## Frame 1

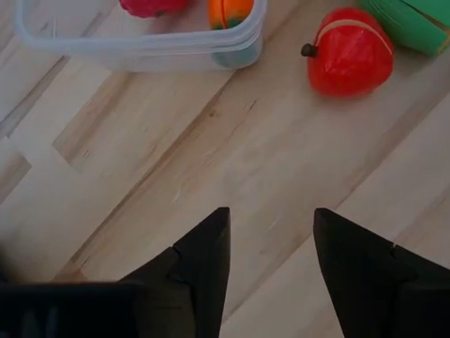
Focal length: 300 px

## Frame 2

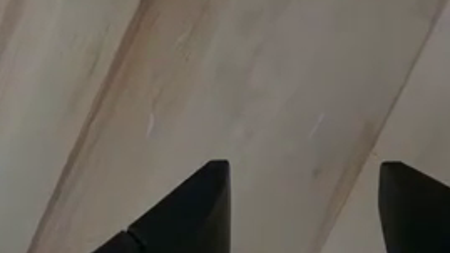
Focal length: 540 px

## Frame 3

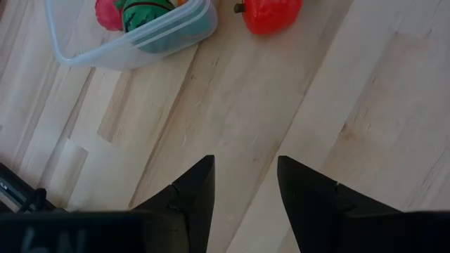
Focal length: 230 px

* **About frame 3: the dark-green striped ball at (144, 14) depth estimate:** 23.2 cm
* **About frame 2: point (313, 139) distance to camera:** 25.4 cm
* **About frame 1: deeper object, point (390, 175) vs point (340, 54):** point (390, 175)
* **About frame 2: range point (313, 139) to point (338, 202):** 3.1 cm
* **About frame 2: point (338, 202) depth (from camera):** 25.1 cm
